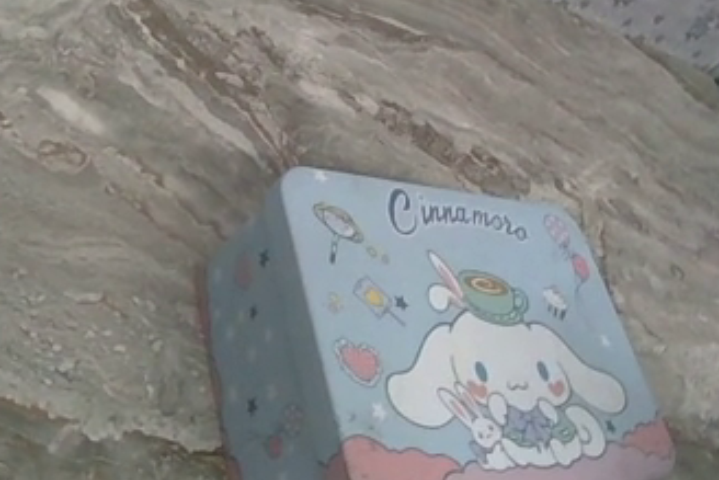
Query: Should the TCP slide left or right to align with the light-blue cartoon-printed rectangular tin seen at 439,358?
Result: Right.
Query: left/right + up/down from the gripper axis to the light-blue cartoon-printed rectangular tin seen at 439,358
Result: Right: 1.7 inches, down: 5.6 inches.
